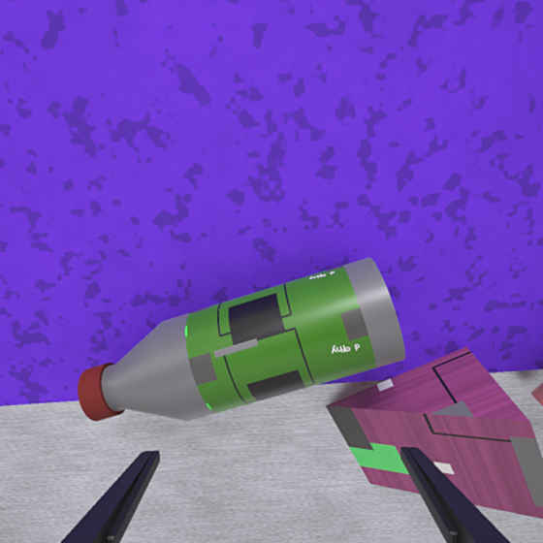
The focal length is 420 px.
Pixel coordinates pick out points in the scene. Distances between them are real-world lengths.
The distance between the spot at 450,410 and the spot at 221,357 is 13.3 cm.
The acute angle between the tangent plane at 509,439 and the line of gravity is 56°.
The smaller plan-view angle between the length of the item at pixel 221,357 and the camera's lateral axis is 18°.
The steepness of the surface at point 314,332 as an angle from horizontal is 28°.
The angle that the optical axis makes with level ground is 68°.
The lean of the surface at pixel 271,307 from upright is 25°.
